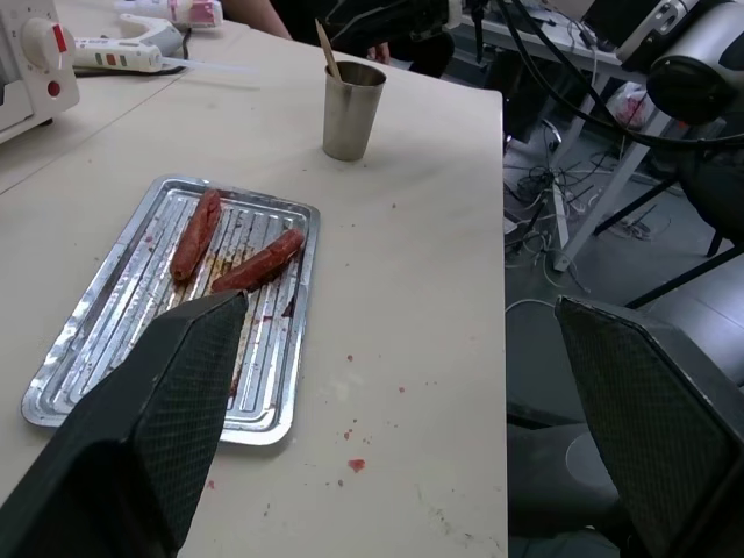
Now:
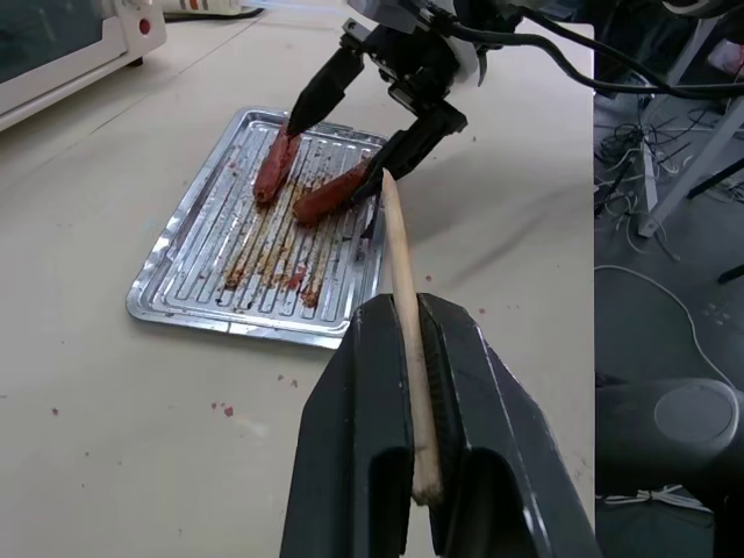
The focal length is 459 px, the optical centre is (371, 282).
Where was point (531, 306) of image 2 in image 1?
[448, 380]
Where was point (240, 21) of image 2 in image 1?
[162, 77]
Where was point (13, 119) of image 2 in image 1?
out of view
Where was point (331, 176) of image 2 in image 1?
[253, 249]
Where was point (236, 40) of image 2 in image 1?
[156, 98]
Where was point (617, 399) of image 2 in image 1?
[534, 445]
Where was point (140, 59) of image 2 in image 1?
[49, 120]
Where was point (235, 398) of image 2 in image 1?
hidden
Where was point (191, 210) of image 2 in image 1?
[101, 293]
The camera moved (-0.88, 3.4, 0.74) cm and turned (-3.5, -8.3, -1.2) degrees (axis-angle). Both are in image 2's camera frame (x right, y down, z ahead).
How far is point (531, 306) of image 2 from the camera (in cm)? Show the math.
In image 1: (448, 380)
Lens distortion: small
Corrected for the turn = (448, 380) rotated by (3.5, 8.3, 1.2) degrees = (515, 356)
Disparity in y = 356 − 306 = 50 px
Pixels from centre = 356 − 282 = 74 px
Depth = (focal length × move down − pixels from centre × move ahead) / disparity = (459 × 3.4 − 74 × 0.74) / 50 = (1560.6 − 54.76) / 50 = 1505.84 / 50 = 30.1 cm
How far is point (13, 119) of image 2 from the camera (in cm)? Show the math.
In image 1: out of view, so can't triangulate
Estimated depth ≈ 32.8 cm
